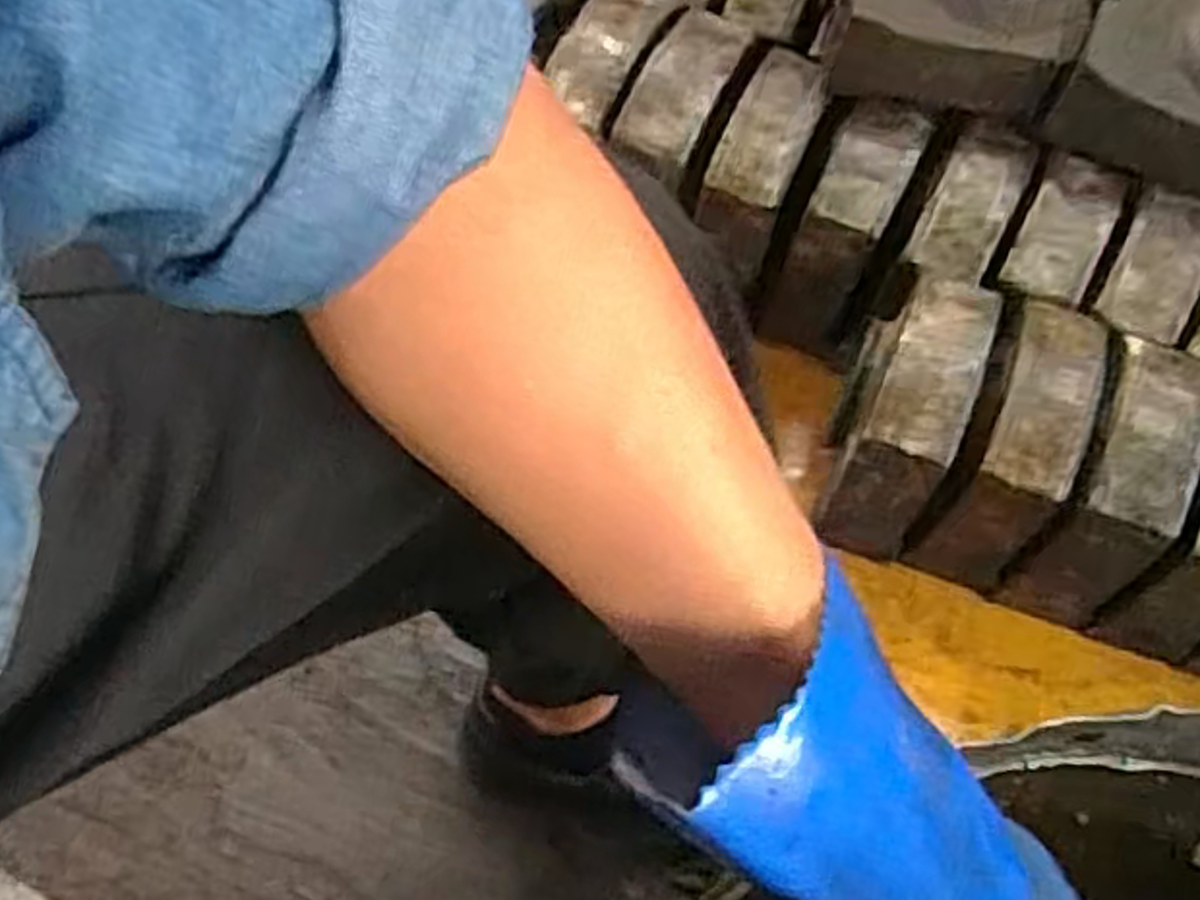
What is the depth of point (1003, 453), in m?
0.841
